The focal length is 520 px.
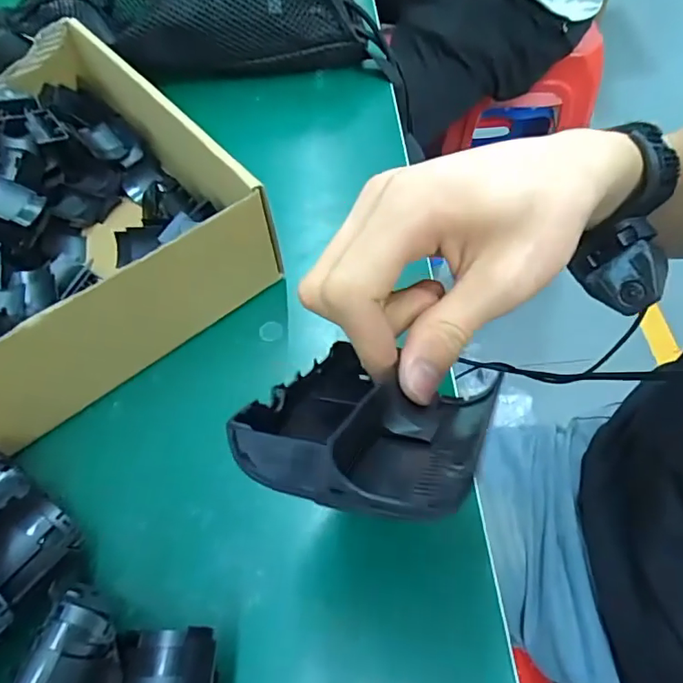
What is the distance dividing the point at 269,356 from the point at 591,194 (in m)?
0.19

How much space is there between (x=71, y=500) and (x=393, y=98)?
36.5 centimetres

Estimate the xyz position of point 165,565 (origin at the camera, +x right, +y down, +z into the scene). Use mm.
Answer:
(-80, 102, 242)

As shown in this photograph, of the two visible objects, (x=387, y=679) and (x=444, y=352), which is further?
(x=387, y=679)

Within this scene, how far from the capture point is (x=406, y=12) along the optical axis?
0.74 meters

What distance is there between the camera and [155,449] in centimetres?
27.3

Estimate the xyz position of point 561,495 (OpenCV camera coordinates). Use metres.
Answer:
(0.176, 0.123, 0.407)

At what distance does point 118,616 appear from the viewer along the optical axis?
0.23 meters

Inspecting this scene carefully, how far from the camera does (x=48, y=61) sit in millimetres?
360

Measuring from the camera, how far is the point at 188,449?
0.895 ft

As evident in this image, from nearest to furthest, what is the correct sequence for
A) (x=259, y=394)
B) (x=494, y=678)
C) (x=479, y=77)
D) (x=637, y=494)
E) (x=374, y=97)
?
(x=494, y=678)
(x=259, y=394)
(x=637, y=494)
(x=374, y=97)
(x=479, y=77)

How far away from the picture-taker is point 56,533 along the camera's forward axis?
24.1cm

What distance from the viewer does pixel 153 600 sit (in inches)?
9.23

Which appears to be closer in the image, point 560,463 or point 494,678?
point 494,678

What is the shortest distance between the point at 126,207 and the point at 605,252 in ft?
1.00

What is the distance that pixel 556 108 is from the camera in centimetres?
87.7

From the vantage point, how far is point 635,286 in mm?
232

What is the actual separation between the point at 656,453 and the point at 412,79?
0.61 m

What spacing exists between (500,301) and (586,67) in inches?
34.45

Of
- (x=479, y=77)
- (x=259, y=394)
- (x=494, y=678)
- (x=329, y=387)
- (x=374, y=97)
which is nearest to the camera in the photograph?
(x=329, y=387)

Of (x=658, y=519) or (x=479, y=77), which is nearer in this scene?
(x=658, y=519)

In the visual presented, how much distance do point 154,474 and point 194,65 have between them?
1.087ft

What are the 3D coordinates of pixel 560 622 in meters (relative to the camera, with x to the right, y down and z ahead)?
(0.165, 0.210, 0.385)
